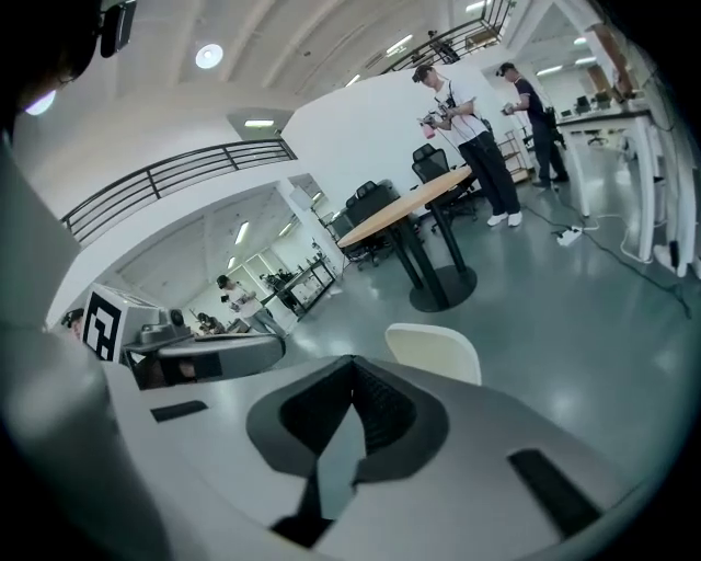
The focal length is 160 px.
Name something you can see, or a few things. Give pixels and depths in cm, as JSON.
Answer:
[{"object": "cream lid", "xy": [433, 352], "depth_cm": 27.2}]

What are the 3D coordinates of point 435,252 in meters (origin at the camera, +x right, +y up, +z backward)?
(0.930, 0.314, -1.725)

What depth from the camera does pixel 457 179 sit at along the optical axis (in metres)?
0.57

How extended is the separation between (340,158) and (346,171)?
30.0 cm

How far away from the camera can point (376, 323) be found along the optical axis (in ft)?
4.56

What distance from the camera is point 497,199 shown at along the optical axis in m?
1.22

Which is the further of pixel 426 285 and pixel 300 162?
pixel 300 162

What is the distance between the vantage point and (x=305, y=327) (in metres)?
2.33

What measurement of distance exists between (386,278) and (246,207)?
12.068ft

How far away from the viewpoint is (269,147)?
3.04m

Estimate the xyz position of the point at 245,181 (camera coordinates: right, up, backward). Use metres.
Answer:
(-1.857, 1.740, -2.356)

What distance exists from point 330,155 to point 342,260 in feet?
7.29

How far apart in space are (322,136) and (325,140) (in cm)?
12.6

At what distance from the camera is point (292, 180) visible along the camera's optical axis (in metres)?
3.25

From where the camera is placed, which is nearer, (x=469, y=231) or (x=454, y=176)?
(x=454, y=176)

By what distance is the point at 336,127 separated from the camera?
8.130ft

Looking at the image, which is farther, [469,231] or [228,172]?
[228,172]

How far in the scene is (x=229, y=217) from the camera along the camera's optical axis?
3176mm
